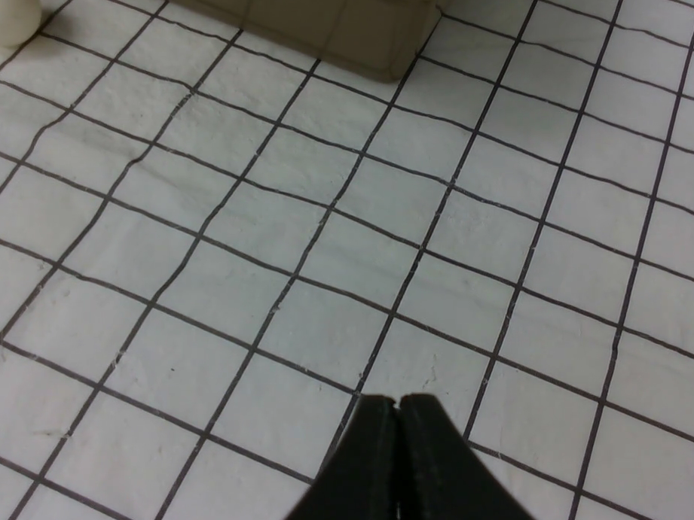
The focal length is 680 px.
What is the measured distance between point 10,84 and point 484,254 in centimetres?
25.5

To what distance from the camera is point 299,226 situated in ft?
1.065

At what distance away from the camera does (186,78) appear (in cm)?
36.9

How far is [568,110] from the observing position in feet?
1.226

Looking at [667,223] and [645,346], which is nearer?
[645,346]

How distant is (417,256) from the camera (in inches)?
12.58

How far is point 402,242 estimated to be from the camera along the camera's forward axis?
0.323 metres

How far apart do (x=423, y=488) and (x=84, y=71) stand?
0.344m

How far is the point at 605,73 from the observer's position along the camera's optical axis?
38.9 cm

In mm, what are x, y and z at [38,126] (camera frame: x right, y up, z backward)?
(-152, 66, -346)

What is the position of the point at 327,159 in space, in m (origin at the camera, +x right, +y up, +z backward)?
(-0.010, 0.051, -0.347)

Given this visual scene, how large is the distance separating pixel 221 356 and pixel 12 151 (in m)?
0.150

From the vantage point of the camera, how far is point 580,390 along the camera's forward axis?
0.290 meters

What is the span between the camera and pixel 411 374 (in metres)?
0.289

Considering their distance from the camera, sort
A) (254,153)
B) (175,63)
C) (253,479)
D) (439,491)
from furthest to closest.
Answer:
(175,63) > (254,153) > (253,479) > (439,491)

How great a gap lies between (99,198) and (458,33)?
8.69 inches

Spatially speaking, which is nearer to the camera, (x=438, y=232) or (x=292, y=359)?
(x=292, y=359)

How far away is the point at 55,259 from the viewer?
0.309 m

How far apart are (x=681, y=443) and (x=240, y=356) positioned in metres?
0.188

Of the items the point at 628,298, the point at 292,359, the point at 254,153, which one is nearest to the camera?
the point at 292,359

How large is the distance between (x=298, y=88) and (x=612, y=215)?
0.177 m

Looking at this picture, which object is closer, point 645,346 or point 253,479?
point 253,479

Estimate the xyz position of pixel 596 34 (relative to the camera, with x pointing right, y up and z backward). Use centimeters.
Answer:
(14.9, 13.4, -40.6)
